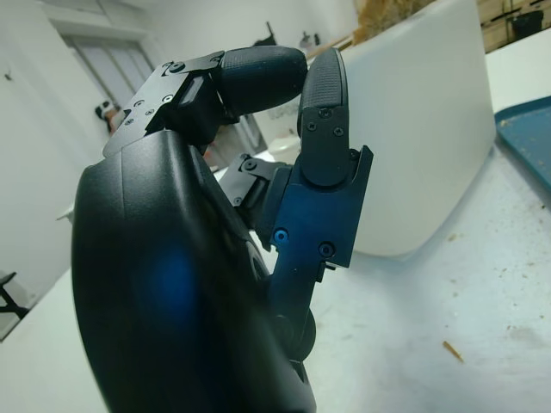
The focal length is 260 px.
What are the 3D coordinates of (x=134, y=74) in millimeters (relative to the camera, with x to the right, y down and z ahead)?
(-1700, -1588, 3227)

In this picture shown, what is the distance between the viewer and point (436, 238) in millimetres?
224

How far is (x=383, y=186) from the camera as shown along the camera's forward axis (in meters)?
0.19

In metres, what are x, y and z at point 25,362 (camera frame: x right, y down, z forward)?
(-0.363, 0.243, 0.366)

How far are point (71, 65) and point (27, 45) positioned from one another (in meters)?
0.32

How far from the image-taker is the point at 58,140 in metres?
1.88

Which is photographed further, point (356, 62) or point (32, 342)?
point (32, 342)

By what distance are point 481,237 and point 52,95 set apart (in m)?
2.63

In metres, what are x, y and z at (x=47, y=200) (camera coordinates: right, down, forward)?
(-1.506, 0.007, 1.725)

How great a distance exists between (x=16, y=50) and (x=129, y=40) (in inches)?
73.40

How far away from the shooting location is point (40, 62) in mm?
1871

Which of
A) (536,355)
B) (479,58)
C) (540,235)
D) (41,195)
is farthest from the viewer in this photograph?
(41,195)

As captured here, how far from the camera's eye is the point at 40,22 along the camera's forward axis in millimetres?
1926

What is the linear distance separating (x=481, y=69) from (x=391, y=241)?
195 mm

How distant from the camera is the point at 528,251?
17.8cm

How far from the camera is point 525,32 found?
192.4 cm

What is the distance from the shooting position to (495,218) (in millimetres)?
213

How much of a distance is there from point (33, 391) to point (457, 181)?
53.3 centimetres

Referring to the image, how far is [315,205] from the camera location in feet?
0.19

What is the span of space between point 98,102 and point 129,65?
1206 millimetres

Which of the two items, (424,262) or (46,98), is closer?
(424,262)

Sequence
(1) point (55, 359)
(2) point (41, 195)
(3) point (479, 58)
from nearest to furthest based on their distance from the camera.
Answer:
(3) point (479, 58)
(1) point (55, 359)
(2) point (41, 195)

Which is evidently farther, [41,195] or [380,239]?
[41,195]
